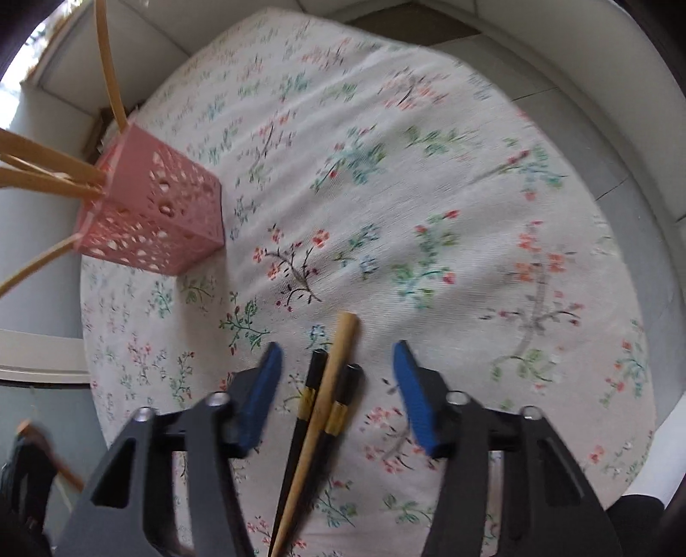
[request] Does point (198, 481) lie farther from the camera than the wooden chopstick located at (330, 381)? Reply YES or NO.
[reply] NO
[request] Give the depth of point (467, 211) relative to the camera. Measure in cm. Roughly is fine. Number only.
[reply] 12
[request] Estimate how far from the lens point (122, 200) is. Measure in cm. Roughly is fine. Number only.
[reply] 10
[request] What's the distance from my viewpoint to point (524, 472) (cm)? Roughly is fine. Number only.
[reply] 4
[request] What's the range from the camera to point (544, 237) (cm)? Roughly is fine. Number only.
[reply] 10
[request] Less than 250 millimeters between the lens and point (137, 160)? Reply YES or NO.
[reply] YES
